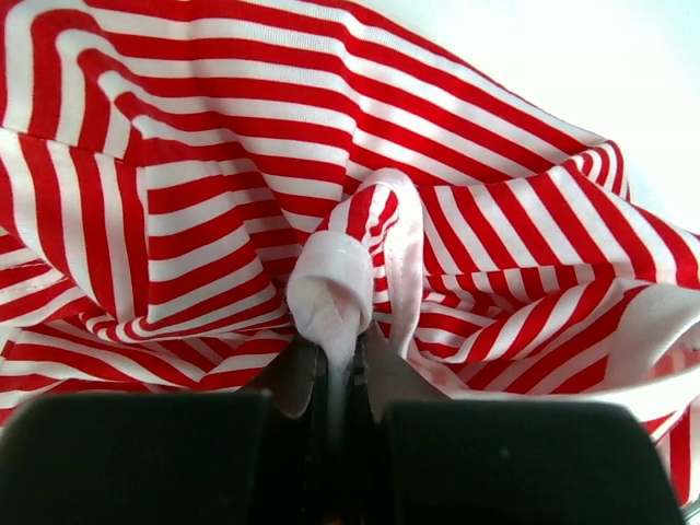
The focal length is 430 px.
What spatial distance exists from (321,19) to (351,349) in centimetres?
9.4

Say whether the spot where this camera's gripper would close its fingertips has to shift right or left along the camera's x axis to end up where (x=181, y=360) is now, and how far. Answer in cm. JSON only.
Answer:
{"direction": "left", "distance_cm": 5.5}

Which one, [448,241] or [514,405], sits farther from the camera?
[448,241]

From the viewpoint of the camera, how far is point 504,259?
0.140m

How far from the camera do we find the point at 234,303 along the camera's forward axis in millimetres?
132

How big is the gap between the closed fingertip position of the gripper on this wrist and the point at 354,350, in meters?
0.043

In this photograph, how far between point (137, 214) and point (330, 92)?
0.066m

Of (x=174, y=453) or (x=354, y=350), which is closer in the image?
(x=174, y=453)

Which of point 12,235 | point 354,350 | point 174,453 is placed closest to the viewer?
point 174,453

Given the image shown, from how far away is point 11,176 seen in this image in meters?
0.116

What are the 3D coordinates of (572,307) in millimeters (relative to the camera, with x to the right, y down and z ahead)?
(72, 13, 138)

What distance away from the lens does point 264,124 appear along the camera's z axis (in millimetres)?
125

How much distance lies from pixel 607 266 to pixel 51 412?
0.497ft

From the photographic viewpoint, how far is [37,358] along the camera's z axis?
133 millimetres

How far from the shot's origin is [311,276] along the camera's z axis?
0.360 feet

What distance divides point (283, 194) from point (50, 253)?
0.225ft

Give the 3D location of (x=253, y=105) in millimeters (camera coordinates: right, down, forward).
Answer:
(-28, -47, 123)

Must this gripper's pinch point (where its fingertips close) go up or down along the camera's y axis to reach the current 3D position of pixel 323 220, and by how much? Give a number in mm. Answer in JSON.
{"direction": "up", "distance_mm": 33}

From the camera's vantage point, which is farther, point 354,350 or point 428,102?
point 428,102

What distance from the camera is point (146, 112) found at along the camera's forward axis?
0.120m

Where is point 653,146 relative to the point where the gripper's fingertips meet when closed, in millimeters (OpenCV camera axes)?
(112, -63, 4)

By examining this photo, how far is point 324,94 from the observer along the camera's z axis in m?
0.124

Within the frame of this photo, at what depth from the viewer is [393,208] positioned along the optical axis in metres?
0.127

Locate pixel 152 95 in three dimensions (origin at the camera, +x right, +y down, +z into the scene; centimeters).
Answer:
(-5.8, -5.0, 12.3)

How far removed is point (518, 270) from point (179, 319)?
10.9 cm

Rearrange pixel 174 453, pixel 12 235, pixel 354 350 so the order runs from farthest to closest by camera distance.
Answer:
pixel 12 235, pixel 354 350, pixel 174 453

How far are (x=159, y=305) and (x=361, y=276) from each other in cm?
6.1
